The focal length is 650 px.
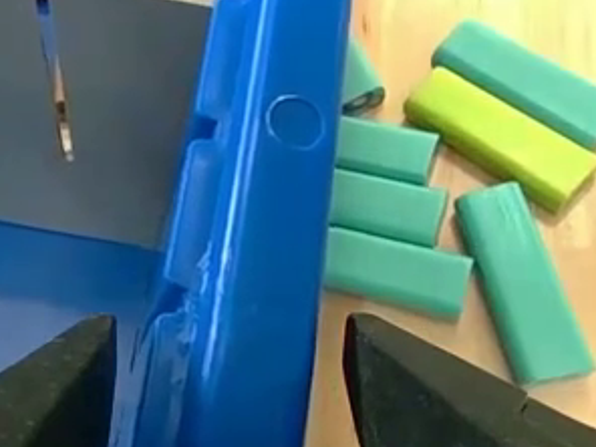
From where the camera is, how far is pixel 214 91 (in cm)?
11.7

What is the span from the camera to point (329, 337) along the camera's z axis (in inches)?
10.84

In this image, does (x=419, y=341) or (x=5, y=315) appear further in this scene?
(x=5, y=315)

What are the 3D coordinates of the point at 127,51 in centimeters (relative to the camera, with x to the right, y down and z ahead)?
(-4.1, -4.1, 15.2)

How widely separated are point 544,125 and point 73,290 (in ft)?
0.654

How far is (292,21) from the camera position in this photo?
0.110m

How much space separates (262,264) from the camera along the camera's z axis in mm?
96

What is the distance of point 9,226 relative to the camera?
0.837 feet

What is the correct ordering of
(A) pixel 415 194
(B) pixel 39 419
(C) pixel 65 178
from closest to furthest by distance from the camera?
1. (B) pixel 39 419
2. (C) pixel 65 178
3. (A) pixel 415 194

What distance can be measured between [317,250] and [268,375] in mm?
21

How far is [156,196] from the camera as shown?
8.63 inches

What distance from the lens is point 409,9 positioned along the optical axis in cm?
33.0

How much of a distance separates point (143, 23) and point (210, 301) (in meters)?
0.078

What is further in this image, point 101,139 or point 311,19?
point 101,139

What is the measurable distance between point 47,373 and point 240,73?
0.191 feet

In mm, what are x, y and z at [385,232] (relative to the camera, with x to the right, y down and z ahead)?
(34, 4, 279)

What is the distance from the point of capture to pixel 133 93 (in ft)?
0.546

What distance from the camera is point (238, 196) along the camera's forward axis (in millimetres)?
99

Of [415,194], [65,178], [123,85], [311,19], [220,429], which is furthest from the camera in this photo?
[415,194]

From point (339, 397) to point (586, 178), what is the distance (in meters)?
0.128

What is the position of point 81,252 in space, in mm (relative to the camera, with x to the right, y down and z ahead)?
(-89, 12, 256)

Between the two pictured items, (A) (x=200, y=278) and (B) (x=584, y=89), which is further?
(B) (x=584, y=89)

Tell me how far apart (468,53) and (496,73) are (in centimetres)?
1.5
